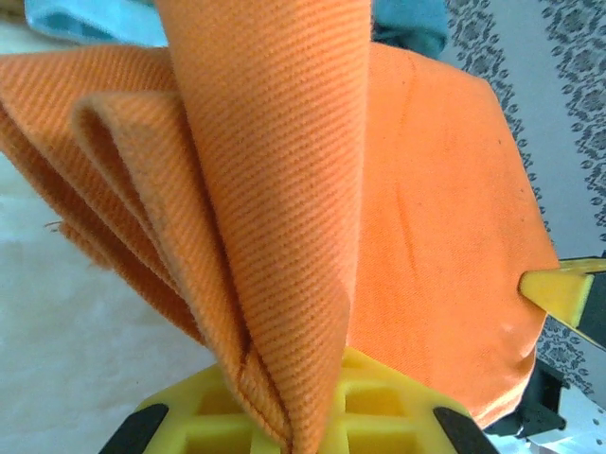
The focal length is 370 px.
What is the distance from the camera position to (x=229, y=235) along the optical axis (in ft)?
0.19

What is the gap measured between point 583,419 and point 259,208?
481 millimetres

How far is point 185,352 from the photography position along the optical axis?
28.8cm

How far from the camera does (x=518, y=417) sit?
38.0cm

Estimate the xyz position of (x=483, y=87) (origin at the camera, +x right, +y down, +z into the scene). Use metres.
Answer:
(0.142, -0.108, 0.280)

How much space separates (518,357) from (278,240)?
26.9cm

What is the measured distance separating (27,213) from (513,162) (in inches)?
13.40

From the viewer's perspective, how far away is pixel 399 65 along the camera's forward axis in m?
0.23

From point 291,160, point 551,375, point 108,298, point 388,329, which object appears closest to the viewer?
point 291,160

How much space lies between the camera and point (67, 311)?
241mm

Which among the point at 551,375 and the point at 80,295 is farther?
the point at 551,375

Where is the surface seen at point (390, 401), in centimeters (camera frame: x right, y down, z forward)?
(1.7, 3.2, 6.8)

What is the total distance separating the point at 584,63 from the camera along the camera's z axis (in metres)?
0.54

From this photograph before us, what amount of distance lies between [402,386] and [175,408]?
4.2cm

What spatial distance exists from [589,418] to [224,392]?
46.8 centimetres

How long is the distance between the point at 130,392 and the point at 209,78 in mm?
268

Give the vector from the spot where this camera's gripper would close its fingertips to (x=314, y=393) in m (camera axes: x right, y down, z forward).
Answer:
(0.002, -0.009, -0.036)

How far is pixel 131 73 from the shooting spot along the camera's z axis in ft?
0.26

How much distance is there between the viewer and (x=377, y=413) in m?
0.07

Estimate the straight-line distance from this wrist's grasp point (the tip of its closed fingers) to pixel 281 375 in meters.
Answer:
0.04

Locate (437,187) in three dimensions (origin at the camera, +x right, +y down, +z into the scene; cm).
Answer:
(9.1, -2.8, 24.1)

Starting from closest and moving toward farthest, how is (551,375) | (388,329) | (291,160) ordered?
(291,160) < (388,329) < (551,375)

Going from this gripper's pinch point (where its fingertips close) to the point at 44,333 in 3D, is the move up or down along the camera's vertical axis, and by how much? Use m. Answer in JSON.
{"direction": "down", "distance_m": 0.031}

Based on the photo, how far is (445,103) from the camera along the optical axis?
0.25 metres

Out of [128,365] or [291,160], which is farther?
[128,365]

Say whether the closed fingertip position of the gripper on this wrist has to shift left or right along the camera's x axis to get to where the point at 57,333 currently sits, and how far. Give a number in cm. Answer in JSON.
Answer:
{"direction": "left", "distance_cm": 15.4}

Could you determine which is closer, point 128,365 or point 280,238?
point 280,238
